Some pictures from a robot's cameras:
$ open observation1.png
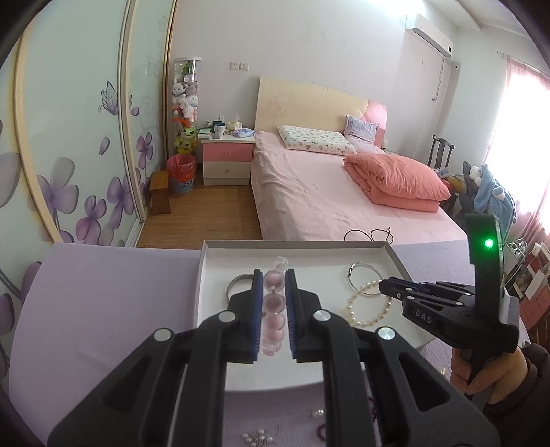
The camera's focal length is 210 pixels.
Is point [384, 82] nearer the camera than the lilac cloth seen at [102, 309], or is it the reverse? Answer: Looks like the lilac cloth seen at [102, 309].
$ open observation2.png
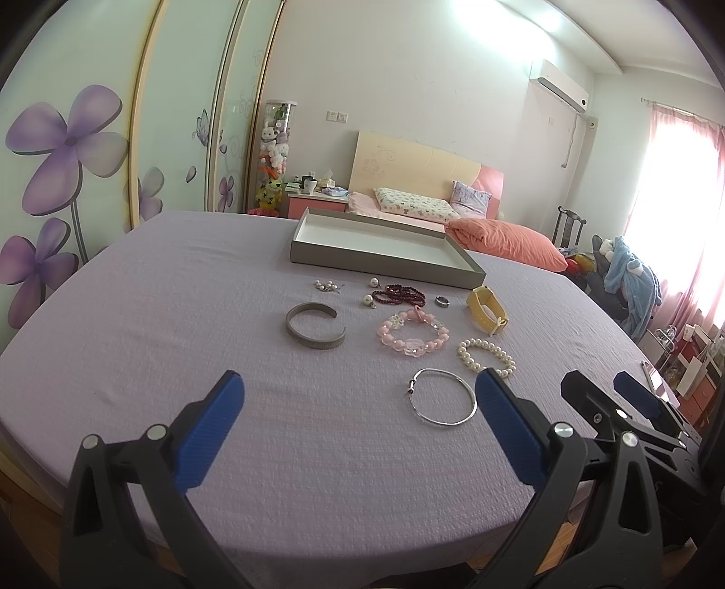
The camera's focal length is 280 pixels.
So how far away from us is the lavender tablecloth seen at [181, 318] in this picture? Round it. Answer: I'd say 26 centimetres.
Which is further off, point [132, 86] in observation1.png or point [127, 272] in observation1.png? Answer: point [132, 86] in observation1.png
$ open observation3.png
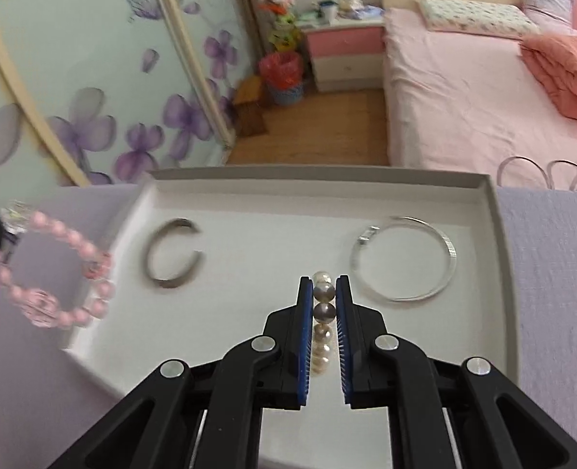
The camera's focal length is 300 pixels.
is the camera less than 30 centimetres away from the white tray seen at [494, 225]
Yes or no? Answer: Yes
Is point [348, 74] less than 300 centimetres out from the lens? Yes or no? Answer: Yes
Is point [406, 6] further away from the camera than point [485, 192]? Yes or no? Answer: Yes
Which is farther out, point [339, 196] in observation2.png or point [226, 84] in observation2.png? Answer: I'd go with point [339, 196] in observation2.png.
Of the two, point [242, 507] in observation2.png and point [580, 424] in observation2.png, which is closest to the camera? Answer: That would be point [242, 507] in observation2.png.
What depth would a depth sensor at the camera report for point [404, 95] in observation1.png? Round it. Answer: Maybe 187 centimetres.
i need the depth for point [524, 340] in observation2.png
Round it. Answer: Depth: 36 centimetres.
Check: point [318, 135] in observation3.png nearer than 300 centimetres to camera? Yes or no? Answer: Yes
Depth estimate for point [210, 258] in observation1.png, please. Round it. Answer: That's 30 centimetres.
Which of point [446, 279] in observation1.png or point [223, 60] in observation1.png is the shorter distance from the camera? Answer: Going with point [446, 279] in observation1.png.
